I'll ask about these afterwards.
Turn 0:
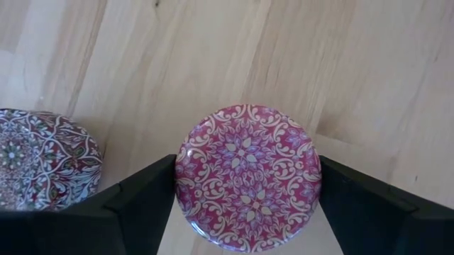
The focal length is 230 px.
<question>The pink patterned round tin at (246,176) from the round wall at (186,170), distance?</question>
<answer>My estimate is 25 mm.</answer>
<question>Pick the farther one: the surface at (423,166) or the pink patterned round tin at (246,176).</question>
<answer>The surface at (423,166).</answer>
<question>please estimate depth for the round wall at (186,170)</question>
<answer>93 mm from the camera.</answer>
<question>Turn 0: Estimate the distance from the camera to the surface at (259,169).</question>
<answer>It's about 92 mm away.</answer>
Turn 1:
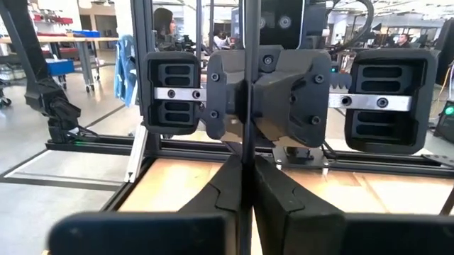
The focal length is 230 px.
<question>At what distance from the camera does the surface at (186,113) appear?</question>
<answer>176 mm, roughly.</answer>
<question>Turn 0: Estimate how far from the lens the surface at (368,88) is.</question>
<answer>That's 128 mm.</answer>
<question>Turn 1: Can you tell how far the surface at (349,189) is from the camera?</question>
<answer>About 473 mm.</answer>
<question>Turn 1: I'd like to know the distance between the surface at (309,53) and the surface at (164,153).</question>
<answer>My estimate is 493 mm.</answer>
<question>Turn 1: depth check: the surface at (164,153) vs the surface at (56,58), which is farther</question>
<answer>I think the surface at (56,58).</answer>
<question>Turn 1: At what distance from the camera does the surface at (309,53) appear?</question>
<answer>About 127 mm from the camera.</answer>
